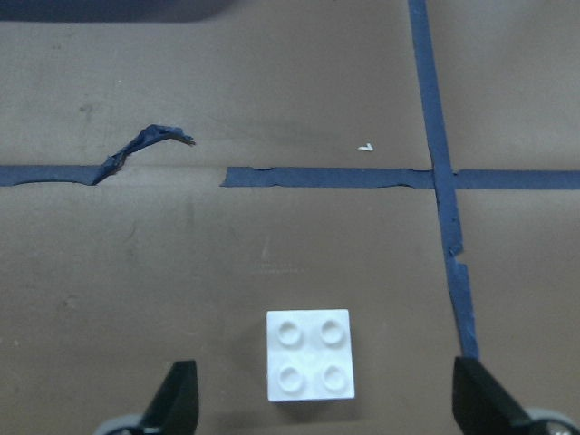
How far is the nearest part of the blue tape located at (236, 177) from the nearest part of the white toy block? 6.0 centimeters
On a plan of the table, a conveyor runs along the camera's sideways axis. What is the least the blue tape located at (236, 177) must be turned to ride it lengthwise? 1 deg
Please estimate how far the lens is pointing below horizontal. 72 deg
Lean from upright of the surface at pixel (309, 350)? 89 deg
